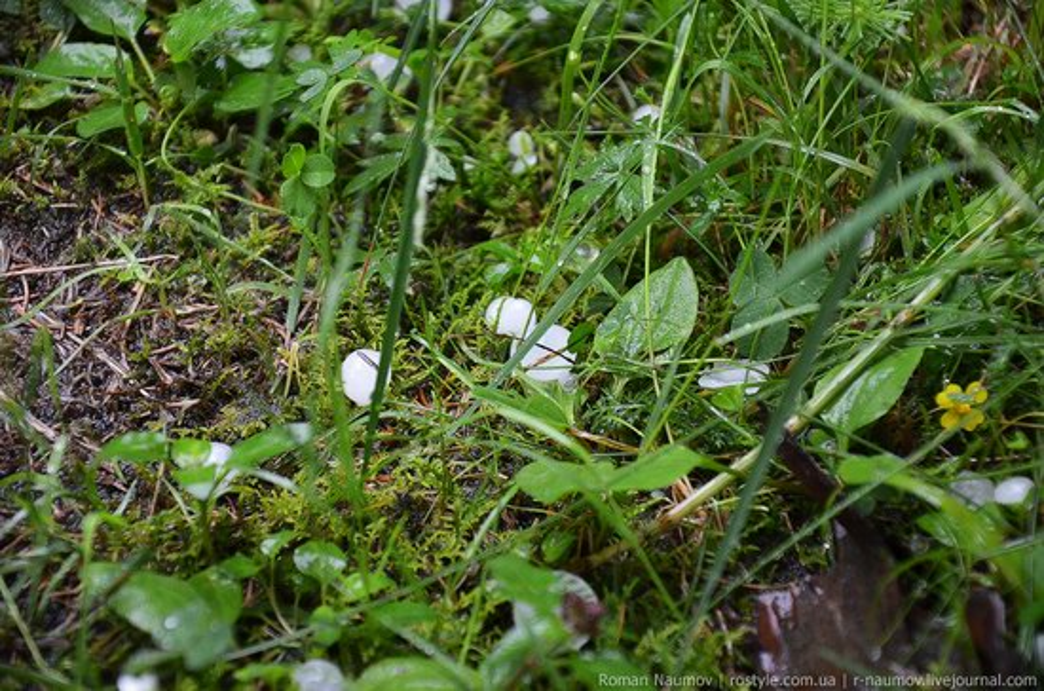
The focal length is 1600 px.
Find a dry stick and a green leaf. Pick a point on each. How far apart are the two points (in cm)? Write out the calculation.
Dry stick: pixel (809, 405), depth ≈ 48.8 cm
Green leaf: pixel (181, 616), depth ≈ 43.8 cm
Gap across the image ≈ 19.0 cm
Depth gap = 48.8 - 43.8 = 5.0 cm
Distance = sqrt(gap across the image^2 + depth gap^2) = sqrt(19.0^2 + 5.0^2) = 19.6 cm
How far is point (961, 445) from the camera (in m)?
0.497
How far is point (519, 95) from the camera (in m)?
0.631
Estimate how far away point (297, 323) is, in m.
0.552
